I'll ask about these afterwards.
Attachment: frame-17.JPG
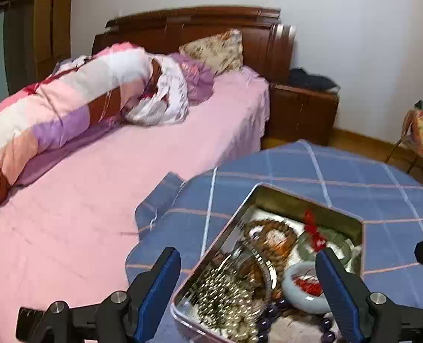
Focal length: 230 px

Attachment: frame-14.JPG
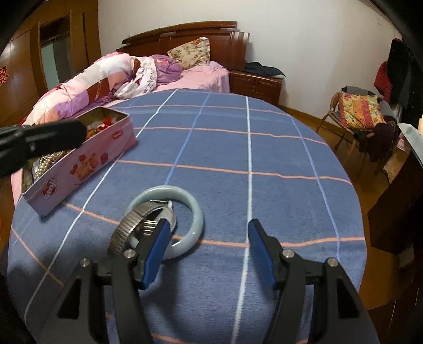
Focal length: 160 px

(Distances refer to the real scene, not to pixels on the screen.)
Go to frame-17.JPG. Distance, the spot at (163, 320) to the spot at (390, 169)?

Approximately 0.513 meters.

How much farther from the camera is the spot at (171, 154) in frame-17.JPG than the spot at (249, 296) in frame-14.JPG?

0.634 meters.

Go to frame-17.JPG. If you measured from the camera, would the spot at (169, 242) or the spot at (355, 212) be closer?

The spot at (169, 242).

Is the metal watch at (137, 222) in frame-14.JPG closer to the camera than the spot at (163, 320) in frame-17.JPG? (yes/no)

Yes.

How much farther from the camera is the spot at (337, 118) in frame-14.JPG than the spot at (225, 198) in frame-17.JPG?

0.525 meters.

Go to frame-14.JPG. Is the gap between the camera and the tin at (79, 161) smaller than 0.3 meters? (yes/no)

Yes.

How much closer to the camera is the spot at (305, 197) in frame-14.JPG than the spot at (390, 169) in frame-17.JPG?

0.243 meters.

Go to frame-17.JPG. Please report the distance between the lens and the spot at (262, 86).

Approximately 1.508 meters.

